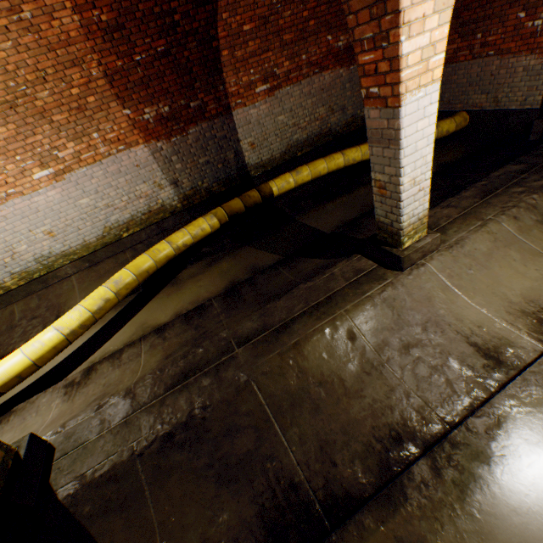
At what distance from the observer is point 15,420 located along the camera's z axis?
12.3 feet

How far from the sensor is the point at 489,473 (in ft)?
6.91

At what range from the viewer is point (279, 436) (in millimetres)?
2549

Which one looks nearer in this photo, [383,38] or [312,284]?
[383,38]

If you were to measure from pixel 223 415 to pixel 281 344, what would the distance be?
90cm

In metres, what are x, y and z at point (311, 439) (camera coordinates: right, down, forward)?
(0.37, 1.54, 2.48)

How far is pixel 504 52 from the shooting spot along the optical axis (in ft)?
18.9

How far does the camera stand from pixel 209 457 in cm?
251

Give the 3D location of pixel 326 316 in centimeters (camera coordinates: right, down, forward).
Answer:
(63, 53, 315)

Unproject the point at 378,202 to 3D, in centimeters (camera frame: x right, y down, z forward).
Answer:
(129, -83, 326)

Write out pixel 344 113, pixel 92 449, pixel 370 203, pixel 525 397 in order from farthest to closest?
pixel 344 113 → pixel 370 203 → pixel 92 449 → pixel 525 397

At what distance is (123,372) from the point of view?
3.80 m

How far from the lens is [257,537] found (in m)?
2.10

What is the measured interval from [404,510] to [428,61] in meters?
3.61

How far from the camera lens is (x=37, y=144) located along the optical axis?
5086mm

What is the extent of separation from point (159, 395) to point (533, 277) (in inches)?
174

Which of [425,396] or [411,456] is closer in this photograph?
[411,456]

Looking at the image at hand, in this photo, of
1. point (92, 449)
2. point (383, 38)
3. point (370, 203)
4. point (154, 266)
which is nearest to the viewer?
point (383, 38)

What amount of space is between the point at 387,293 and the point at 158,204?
560 cm

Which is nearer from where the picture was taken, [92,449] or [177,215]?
[92,449]

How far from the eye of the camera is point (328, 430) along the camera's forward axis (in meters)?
2.50

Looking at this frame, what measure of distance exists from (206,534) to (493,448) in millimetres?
2425

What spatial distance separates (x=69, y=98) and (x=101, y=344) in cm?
445
